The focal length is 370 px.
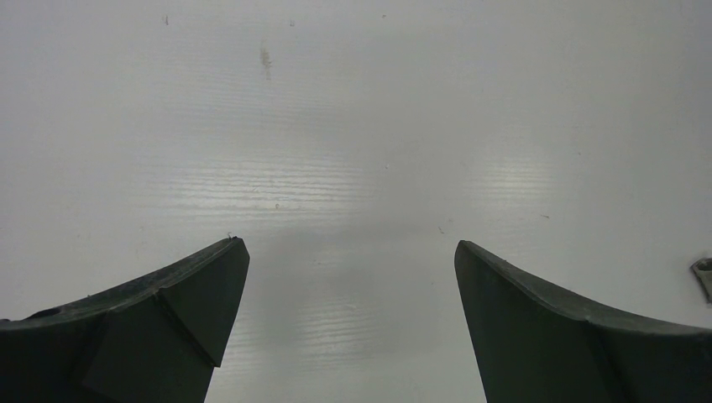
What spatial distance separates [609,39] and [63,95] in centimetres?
45.4

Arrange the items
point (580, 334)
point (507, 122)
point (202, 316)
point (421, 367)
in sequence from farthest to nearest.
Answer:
point (507, 122), point (421, 367), point (202, 316), point (580, 334)

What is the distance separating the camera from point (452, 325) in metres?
0.296

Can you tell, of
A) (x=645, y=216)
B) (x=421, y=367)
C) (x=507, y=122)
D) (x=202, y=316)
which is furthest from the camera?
(x=645, y=216)

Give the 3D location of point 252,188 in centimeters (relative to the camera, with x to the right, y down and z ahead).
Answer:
(-8.0, -1.3, 26.9)

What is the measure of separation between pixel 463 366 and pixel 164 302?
0.881ft

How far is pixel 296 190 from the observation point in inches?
10.85

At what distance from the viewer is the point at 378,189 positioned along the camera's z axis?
0.946ft

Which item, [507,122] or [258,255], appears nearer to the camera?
[258,255]

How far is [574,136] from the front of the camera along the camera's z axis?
1.069ft

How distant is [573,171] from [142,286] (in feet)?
1.124

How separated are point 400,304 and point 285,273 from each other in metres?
0.093

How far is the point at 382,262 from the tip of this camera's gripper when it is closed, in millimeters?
142

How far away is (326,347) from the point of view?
0.276 metres

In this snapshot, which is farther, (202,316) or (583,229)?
(583,229)

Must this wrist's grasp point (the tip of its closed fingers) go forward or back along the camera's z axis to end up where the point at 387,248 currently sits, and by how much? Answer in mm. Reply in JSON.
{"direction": "forward", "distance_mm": 138}

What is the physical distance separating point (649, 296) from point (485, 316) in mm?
325

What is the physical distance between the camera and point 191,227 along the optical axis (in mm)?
260

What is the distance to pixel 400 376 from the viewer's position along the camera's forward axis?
28.6 centimetres

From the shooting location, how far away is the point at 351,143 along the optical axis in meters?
0.285

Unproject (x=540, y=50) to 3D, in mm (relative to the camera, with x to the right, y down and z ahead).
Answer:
(160, -138, 323)

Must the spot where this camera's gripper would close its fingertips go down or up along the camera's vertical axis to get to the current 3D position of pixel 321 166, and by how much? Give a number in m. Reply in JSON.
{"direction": "up", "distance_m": 0.046}

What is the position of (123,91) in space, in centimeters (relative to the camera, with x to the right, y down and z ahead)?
(-16.7, -8.1, 25.4)

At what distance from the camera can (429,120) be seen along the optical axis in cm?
29.9

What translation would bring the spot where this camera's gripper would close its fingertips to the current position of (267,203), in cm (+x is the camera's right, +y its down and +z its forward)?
(-6.5, -1.8, 12.2)

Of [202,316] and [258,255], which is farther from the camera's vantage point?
[258,255]

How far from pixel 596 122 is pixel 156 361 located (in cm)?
37.8
